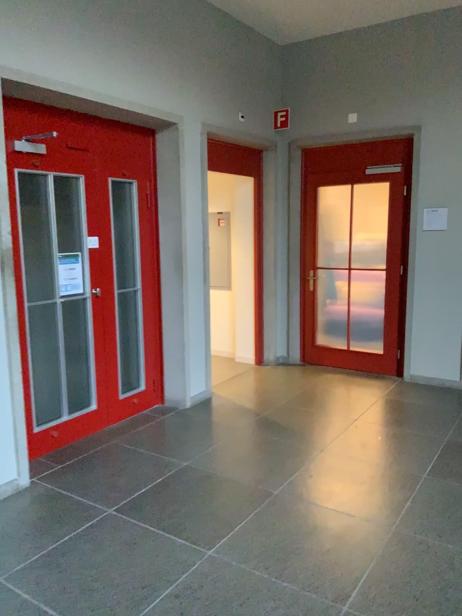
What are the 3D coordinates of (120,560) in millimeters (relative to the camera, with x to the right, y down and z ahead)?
(-518, 1225, 2422)

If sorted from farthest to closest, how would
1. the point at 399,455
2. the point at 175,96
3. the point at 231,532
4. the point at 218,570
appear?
the point at 175,96
the point at 399,455
the point at 231,532
the point at 218,570

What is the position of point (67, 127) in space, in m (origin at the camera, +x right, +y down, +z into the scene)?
(-1.13, -1.21, 3.56)

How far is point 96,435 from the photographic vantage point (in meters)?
3.90

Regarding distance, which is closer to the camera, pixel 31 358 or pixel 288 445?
pixel 31 358

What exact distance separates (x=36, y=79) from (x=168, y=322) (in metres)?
2.14

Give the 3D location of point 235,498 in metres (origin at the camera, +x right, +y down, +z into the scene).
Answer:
(0.03, 1.14, 2.98)

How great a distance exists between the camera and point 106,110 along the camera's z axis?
3611mm

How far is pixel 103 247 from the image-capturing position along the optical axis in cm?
393

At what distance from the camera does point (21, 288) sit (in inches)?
125

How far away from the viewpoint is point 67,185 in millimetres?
3604

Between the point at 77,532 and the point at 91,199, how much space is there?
7.44 ft

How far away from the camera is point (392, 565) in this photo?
2383mm

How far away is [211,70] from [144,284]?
2.00m

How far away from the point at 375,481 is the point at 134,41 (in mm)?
3424

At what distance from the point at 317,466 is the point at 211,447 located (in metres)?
0.77

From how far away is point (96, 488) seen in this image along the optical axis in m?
3.08

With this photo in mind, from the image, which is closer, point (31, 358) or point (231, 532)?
point (231, 532)

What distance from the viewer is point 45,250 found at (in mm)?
3498

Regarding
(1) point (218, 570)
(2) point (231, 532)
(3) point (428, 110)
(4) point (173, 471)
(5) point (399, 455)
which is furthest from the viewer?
(3) point (428, 110)

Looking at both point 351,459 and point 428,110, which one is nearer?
point 351,459

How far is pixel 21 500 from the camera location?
9.68 ft

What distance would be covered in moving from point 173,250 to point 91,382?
1280mm
